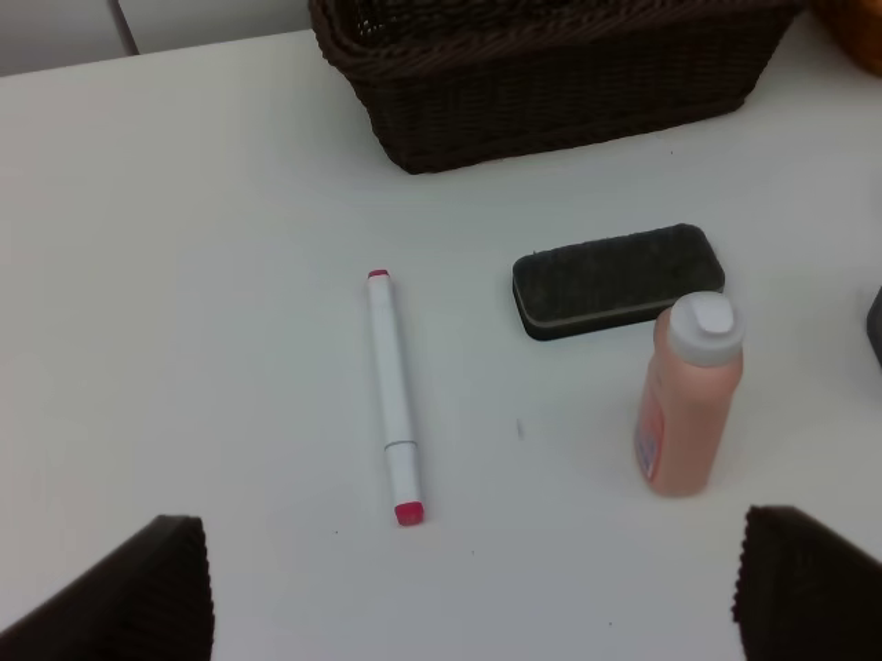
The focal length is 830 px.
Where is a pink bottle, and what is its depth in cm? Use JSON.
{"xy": [696, 365], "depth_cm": 32.4}
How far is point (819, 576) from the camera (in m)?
0.098
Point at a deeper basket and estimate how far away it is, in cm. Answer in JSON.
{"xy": [460, 81], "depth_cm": 47.3}
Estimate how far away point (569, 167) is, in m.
0.534
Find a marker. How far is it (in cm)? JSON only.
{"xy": [400, 444], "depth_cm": 40.0}
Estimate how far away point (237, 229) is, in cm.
51.6
